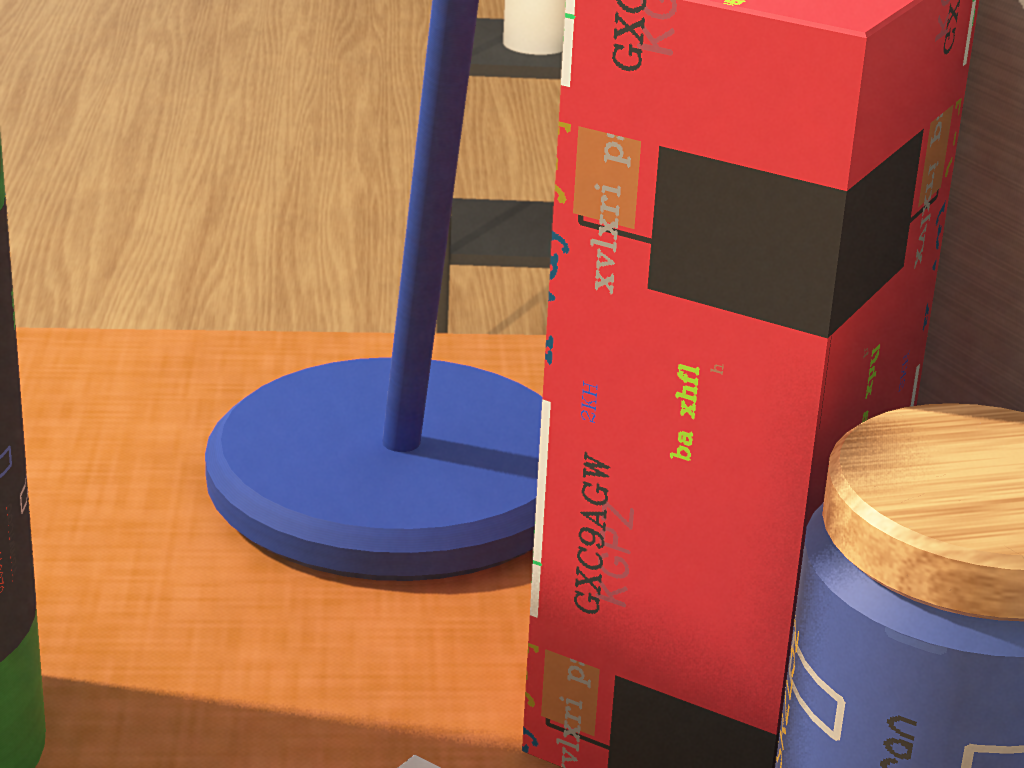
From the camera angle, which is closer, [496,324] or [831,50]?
[831,50]

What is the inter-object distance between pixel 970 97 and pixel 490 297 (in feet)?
7.590

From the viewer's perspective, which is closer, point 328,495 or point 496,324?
point 328,495

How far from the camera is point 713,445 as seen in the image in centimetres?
46.1

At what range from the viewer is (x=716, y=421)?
0.458 m

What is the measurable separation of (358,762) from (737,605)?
0.113m

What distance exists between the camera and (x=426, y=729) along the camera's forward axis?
0.536 metres

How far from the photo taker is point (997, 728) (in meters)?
0.400

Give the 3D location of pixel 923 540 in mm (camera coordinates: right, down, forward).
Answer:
(79, 30, 392)

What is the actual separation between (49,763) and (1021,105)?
0.946ft

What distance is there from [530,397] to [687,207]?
0.762 ft

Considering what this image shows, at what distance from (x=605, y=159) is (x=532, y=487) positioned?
0.187 meters

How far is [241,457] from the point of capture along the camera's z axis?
62.3cm

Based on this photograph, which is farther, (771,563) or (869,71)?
(771,563)

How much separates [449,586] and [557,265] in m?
0.162

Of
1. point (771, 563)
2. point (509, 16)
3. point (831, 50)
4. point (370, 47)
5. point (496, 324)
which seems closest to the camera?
point (831, 50)

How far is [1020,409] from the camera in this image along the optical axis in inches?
19.11

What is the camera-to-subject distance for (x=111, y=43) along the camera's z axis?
12.057 ft

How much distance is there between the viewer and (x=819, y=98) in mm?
414

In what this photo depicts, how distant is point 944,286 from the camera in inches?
19.68

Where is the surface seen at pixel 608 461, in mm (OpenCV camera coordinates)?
(23, 18, 478)

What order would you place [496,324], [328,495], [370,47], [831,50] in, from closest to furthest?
[831,50], [328,495], [496,324], [370,47]

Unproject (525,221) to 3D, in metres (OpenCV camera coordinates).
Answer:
(0.016, -0.193, 2.413)
